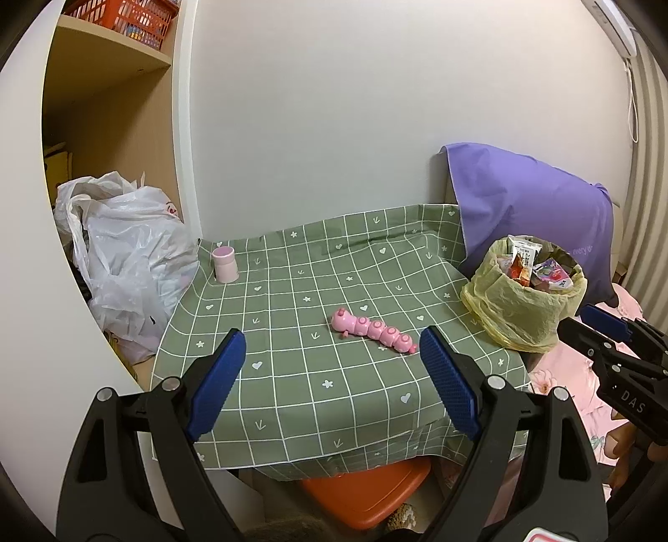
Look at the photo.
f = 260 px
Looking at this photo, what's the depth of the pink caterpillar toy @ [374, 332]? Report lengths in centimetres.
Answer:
Approx. 39.0 cm
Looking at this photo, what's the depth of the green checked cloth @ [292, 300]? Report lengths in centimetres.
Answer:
Approx. 48.2 cm
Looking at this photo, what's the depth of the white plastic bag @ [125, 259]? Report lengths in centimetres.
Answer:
Approx. 28.3 cm
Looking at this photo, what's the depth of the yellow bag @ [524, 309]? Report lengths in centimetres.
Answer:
Approx. 32.4 cm
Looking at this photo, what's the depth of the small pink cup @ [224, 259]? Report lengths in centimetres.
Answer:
Approx. 50.4 cm
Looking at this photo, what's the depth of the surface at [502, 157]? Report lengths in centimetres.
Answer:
Approx. 49.6 cm
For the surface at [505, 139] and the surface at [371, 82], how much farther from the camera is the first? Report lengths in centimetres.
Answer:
Approx. 8.6 cm
